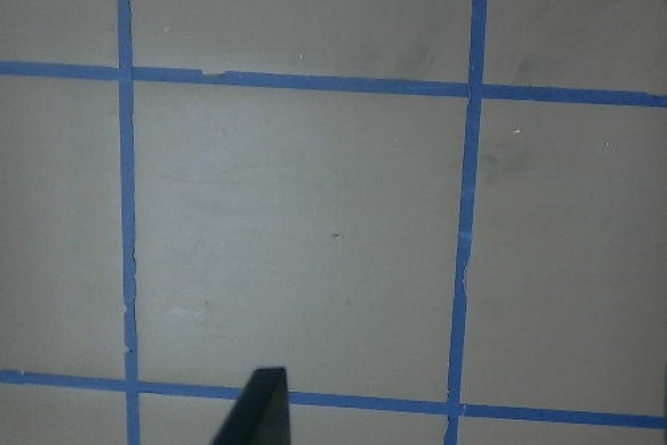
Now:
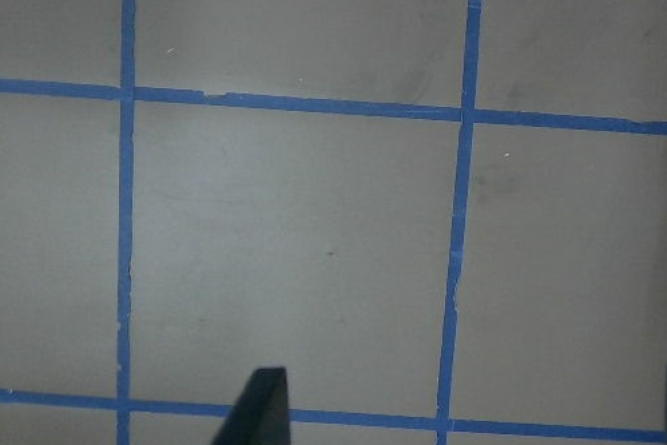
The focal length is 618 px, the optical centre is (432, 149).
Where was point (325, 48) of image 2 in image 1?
[325, 23]
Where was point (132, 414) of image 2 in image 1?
[142, 396]
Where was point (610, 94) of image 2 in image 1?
[627, 66]
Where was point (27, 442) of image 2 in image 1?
[40, 423]
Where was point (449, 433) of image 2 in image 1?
[461, 418]
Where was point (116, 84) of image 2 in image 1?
[115, 64]
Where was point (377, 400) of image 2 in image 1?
[386, 384]
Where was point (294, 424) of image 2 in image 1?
[303, 408]
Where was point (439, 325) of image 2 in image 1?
[448, 308]
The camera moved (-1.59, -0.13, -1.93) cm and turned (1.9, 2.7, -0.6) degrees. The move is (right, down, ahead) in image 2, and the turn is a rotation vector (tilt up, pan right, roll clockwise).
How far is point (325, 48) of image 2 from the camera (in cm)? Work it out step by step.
Match in image 1: (325, 23)
Lens distortion: small
Without the rotation = (325, 23) rotated by (-1.9, -2.7, 0.6) degrees = (297, 42)
Disparity in x = 297 - 325 = -28 px
Pixels from centre = 297 - 432 = -135 px
Depth = (focal length · move right - pixels from centre · move ahead) / disparity = (618 · (-1.59) - (-135) · (-1.93)) / (-28) = (-982.62 - 260.55) / (-28) = -1243.17 / (-28) = 44.4 cm
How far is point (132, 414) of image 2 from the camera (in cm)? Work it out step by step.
Match in image 1: (142, 396)
Lens distortion: small
Without the rotation = (142, 396) rotated by (-1.9, -2.7, 0.6) degrees = (98, 423)
Disparity in x = 98 - 132 = -34 px
Pixels from centre = 98 - 432 = -334 px
Depth = (focal length · move right - pixels from centre · move ahead) / disparity = (618 · (-1.59) - (-334) · (-1.93)) / (-34) = (-982.62 - 644.62) / (-34) = -1627.24 / (-34) = 47.9 cm
